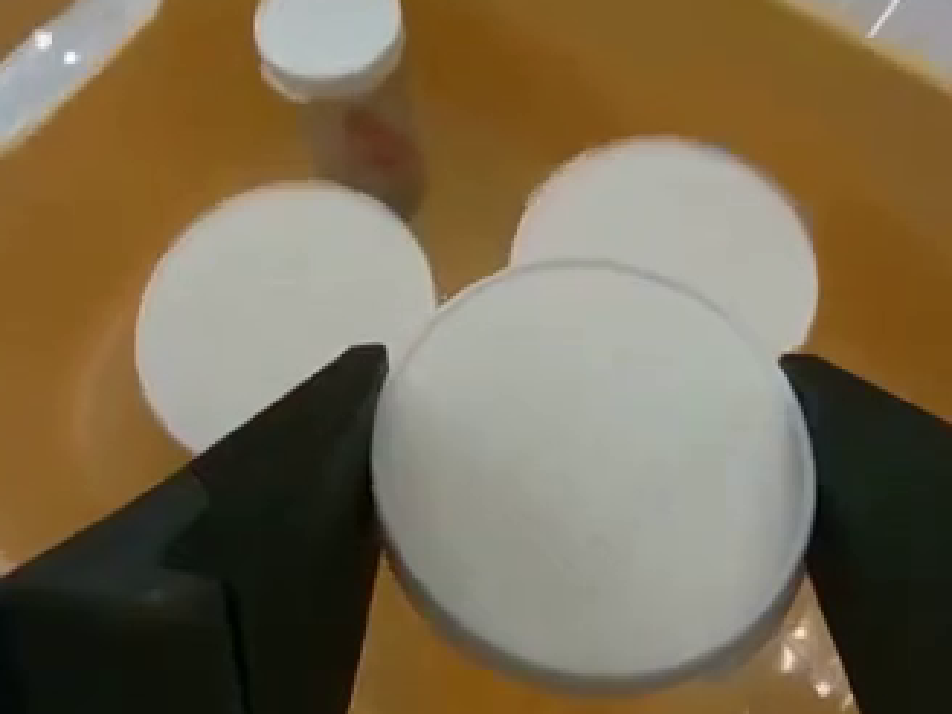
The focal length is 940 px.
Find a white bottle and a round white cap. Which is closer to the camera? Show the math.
White bottle: at (329, 15), depth ~ 17.1 cm
Round white cap: at (291, 280), depth ~ 14.4 cm
Comparison: 14.4 < 17.1
Closer to the camera: round white cap
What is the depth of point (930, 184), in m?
0.154
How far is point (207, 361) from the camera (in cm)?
13.9
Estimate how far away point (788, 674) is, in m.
0.176
